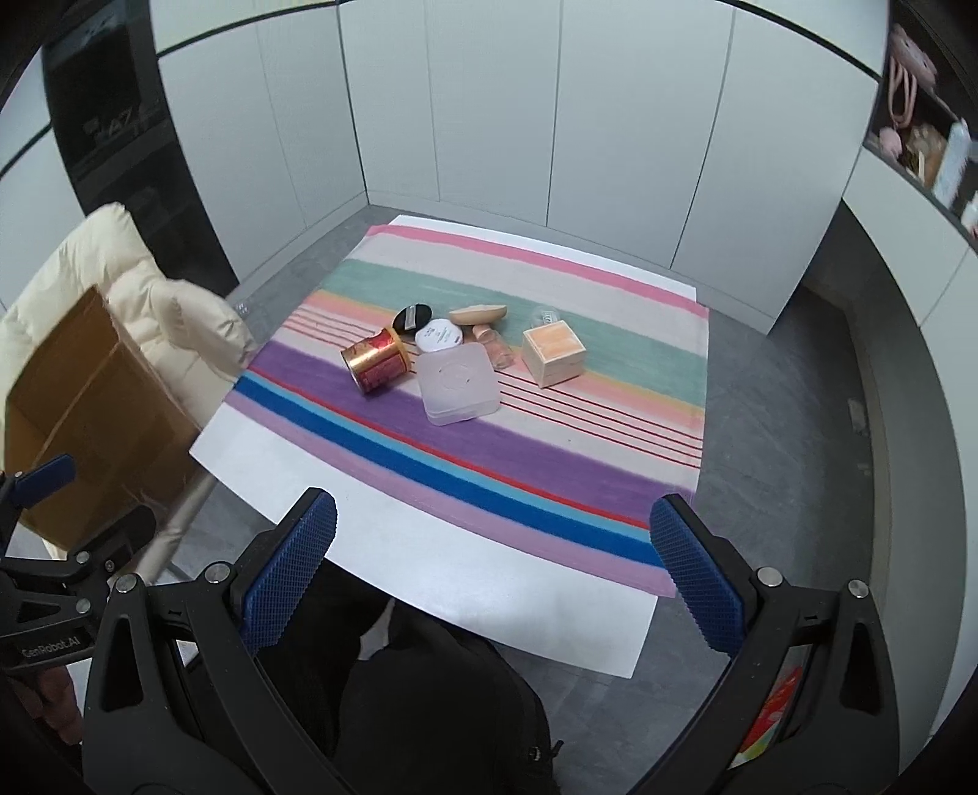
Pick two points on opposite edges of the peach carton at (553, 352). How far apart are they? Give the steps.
True size: about 6.5 cm
Endpoints: (545, 324), (563, 381)
Size in pixels = sqrt((563 - 545)^2 + (381 - 324)^2) = 60 px
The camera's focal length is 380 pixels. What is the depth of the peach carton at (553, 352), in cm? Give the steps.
Distance from the camera = focal length * true size / size in pixels = 380 * 6.5 / 60 = 41.2 cm
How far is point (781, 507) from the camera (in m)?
0.736
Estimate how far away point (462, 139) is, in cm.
113.4
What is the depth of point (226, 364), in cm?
45.9
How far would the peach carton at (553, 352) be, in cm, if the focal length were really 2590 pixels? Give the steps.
Distance from the camera = focal length * true size / size in pixels = 2590 * 6.5 / 60 = 280.6 cm
